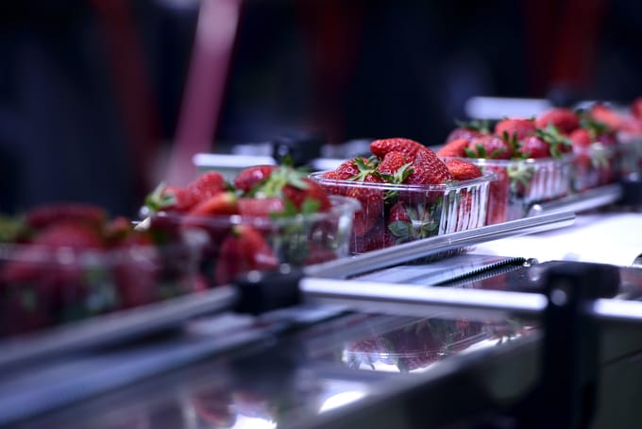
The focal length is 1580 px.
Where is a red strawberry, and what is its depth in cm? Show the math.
Location: (65, 214)
Edge pixels: (25, 215), (106, 214)
Apparent size = √((106 - 25)² + (215 - 214)²) = 81 px
Real size ≈ 5.6 cm
Distance = focal length × real size / apparent size = 1580 × 5.6 / 81 = 109.2 cm
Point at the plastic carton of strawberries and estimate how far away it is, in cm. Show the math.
Location: (257, 220)
Edge pixels: (147, 209), (351, 226)
Apparent size = √((351 - 147)² + (226 - 209)²) = 205 px
Real size ≈ 15.8 cm
Distance = focal length × real size / apparent size = 1580 × 15.8 / 205 = 121.8 cm
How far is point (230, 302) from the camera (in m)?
1.100
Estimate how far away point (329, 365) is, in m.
1.142
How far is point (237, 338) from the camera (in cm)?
114.2
